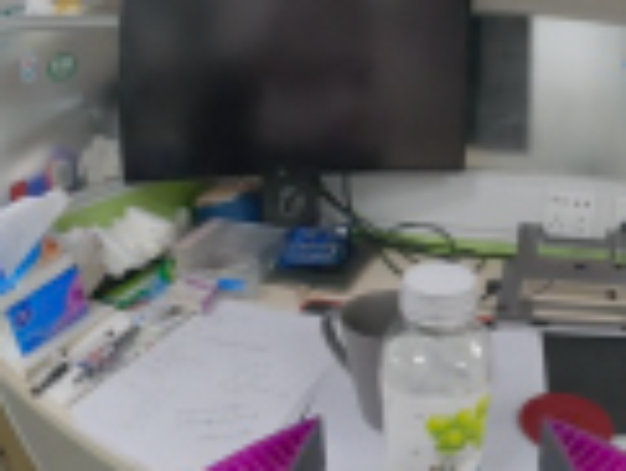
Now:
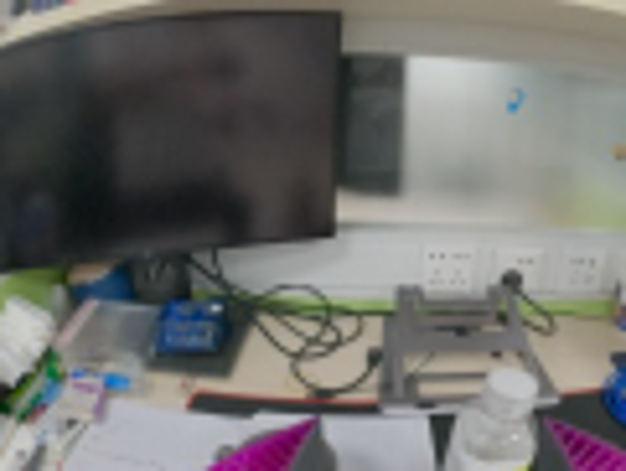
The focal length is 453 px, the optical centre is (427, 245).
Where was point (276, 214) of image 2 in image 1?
[407, 144]
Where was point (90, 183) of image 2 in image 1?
[233, 103]
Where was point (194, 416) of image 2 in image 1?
[305, 317]
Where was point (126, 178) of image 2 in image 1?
[269, 100]
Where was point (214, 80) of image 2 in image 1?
[357, 19]
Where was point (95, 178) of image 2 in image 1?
[238, 99]
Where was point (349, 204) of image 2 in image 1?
[477, 148]
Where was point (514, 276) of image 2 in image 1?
out of view
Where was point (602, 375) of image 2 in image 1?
out of view
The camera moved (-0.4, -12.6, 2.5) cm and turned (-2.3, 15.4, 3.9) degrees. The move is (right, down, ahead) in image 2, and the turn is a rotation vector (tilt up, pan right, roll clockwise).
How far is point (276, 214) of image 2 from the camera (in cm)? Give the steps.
Same point in image 1: (407, 144)
Lens distortion: small
Without the rotation = (407, 144) rotated by (2.3, -15.4, -3.9) degrees = (272, 125)
Shift in y = 125 - 214 = -89 px
Pixels from centre = 125 - 245 = -120 px
Depth = (focal length * move down - pixels from centre * move ahead) / shift = (453 * (-12.6) - (-120) * 2.5) / (-89) = (-5707.8 - (-300)) / (-89) = -5407.8 / (-89) = 60.8 cm
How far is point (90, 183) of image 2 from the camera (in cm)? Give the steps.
Same point in image 1: (233, 103)
Lens distortion: too large to triangulate
Estimated depth: about 47.3 cm
